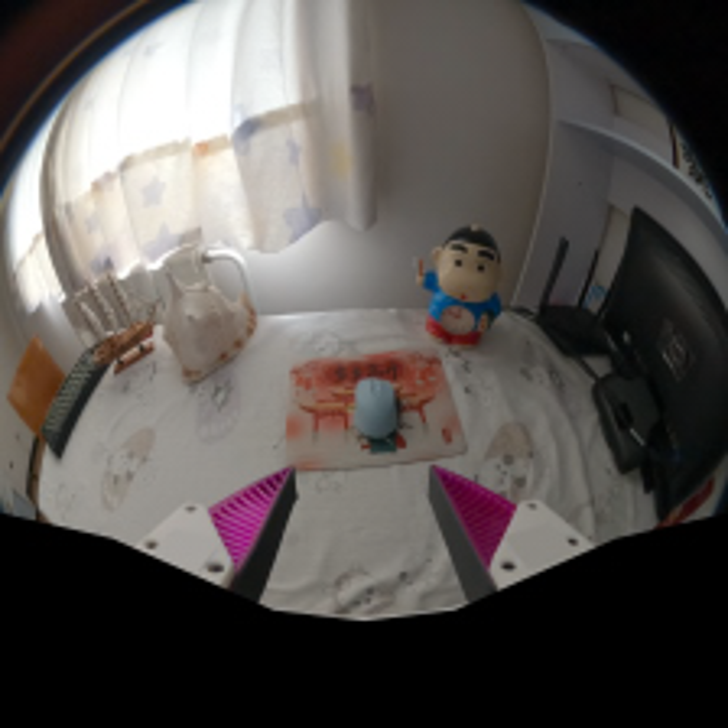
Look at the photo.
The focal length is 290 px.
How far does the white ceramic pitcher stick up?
13.4 cm
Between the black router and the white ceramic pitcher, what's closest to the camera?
the white ceramic pitcher
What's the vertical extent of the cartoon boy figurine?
21.1 cm
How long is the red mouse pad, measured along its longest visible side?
27.0 cm
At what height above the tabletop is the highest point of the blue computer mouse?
3.8 cm
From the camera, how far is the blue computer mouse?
40.3 cm
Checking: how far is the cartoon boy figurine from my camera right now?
40.2 cm
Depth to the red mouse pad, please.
40.8 cm
